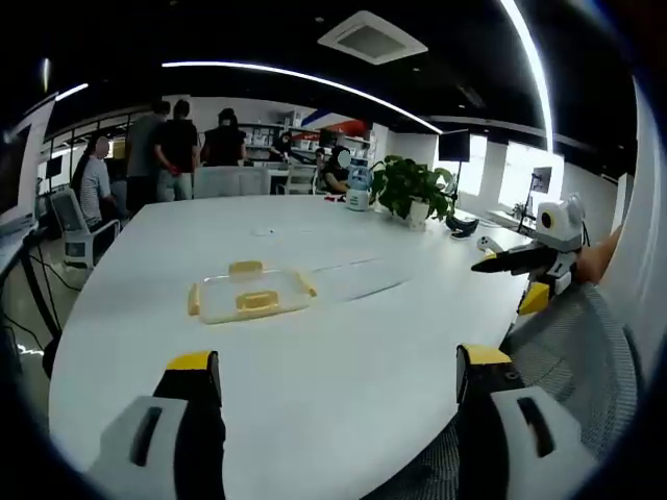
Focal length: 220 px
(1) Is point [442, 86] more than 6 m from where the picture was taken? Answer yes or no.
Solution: No.
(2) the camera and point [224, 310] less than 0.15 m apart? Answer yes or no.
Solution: No.
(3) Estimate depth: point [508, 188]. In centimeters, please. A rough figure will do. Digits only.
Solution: 407
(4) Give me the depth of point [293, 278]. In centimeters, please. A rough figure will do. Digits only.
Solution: 39
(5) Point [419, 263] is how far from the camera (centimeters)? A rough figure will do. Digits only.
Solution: 54
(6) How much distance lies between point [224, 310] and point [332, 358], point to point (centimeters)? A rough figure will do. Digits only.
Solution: 17
